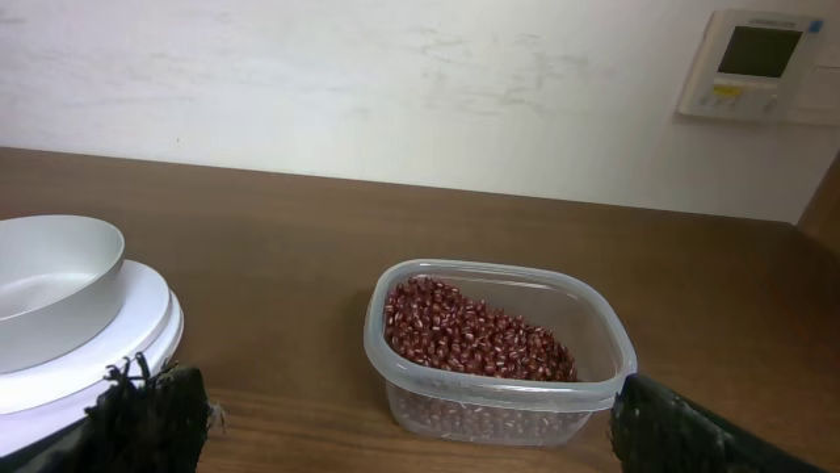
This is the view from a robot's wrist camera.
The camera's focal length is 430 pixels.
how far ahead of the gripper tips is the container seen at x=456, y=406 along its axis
109 mm.
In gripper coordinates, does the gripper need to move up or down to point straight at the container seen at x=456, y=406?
Down.
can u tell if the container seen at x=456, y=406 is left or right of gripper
Right.
